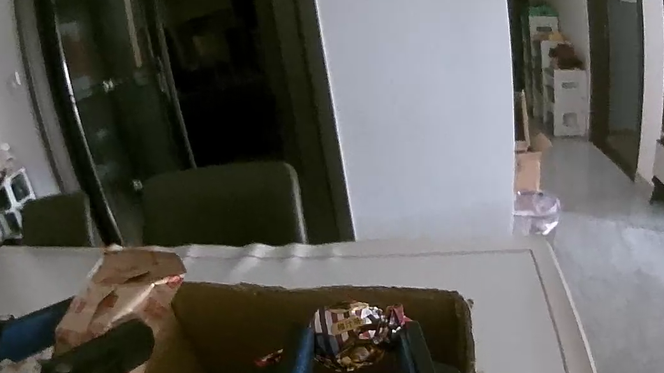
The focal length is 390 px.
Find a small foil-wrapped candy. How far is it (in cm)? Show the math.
Position in the image: (353, 333)
Endpoints: (357, 301), (364, 366)
Size in pixels = √((364 − 357)² + (366 − 301)²) = 65 px
True size ≈ 2.0 cm
Depth = focal length × true size / size in pixels = 390 × 2.0 / 65 = 12.0 cm
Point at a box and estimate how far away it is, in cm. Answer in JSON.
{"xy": [226, 324], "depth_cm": 28.6}
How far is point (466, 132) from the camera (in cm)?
122.1
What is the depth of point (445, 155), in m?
1.274
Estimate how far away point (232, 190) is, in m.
0.675
